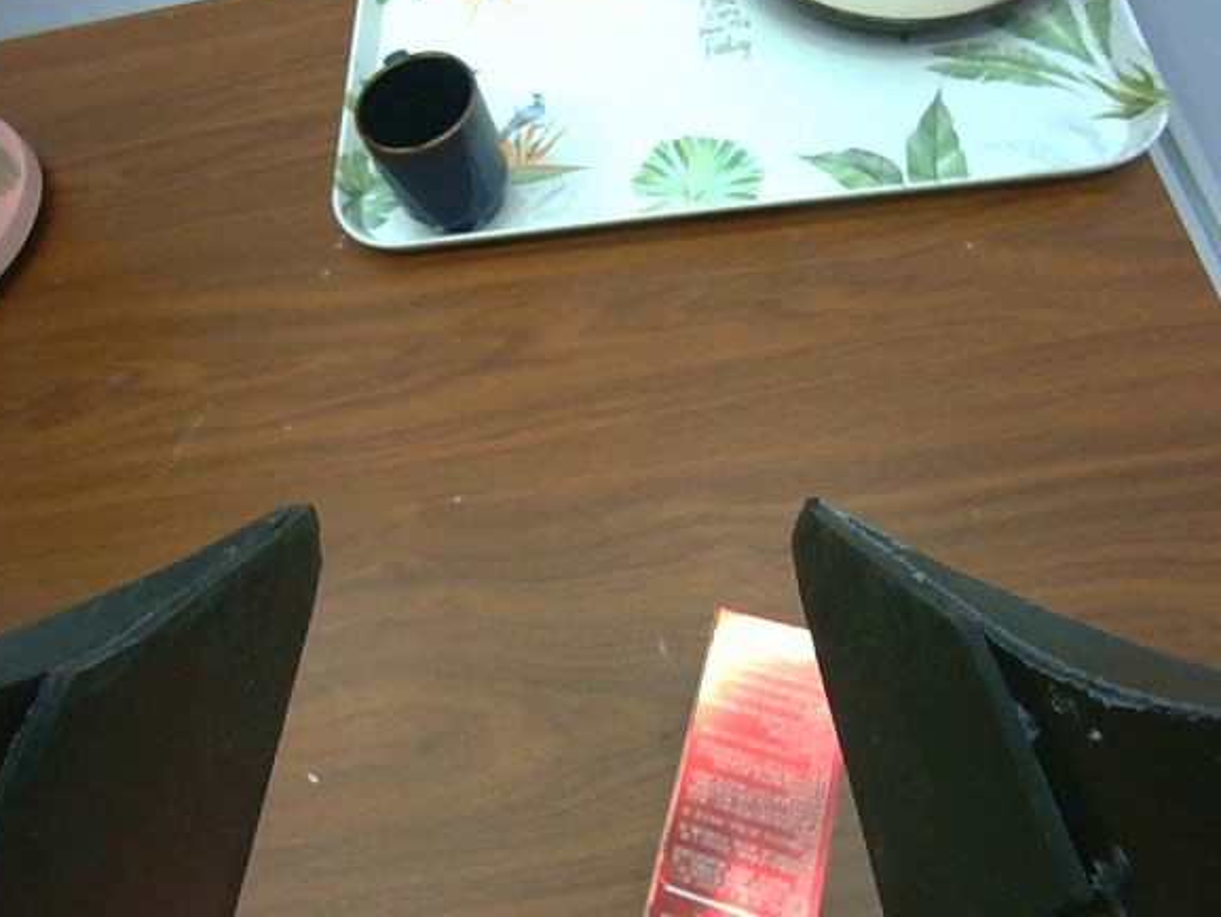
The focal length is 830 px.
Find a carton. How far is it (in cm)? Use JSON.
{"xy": [746, 778], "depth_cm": 29.9}
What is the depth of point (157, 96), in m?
0.569
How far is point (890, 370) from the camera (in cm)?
39.9
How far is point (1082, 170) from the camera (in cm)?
41.7
